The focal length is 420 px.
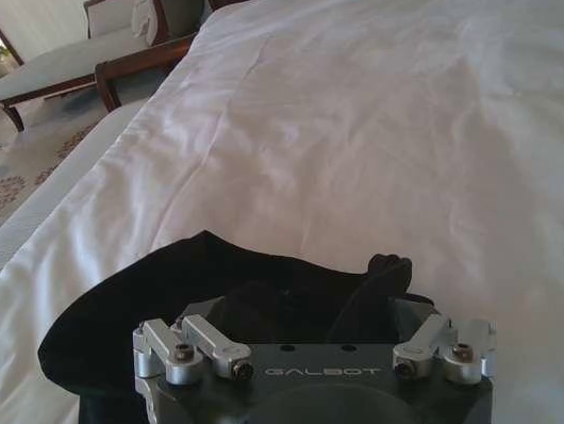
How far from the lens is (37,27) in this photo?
141.59 inches

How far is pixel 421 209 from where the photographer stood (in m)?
0.399

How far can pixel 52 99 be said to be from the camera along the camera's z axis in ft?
12.796

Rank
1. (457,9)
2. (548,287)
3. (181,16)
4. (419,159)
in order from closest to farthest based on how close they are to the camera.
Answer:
(548,287), (419,159), (457,9), (181,16)

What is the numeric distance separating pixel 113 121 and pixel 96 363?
4.367 ft

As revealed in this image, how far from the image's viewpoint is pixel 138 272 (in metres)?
0.342

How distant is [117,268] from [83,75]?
301.9 cm

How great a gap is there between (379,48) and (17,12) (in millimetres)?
3971

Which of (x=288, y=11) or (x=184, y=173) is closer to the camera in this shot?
(x=184, y=173)

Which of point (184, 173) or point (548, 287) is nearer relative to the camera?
point (548, 287)

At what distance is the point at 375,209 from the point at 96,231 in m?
0.374

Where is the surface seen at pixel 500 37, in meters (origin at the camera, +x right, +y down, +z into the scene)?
(0.306, -0.244, 0.575)

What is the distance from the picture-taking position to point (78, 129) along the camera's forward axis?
299.0 cm

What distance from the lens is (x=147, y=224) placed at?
51.4cm

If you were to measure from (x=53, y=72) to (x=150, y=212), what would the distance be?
123.10 inches

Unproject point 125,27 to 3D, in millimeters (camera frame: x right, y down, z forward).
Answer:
(-1236, -1456, 3279)

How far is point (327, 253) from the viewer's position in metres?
0.401

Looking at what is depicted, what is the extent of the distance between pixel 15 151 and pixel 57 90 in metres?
0.554

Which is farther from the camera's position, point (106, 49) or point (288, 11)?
point (106, 49)

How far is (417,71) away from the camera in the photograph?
1.986 ft

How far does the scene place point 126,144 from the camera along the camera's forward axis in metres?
0.799

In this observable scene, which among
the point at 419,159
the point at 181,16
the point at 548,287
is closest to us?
the point at 548,287

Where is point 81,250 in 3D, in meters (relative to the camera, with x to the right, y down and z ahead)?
(-0.261, 0.051, 0.542)
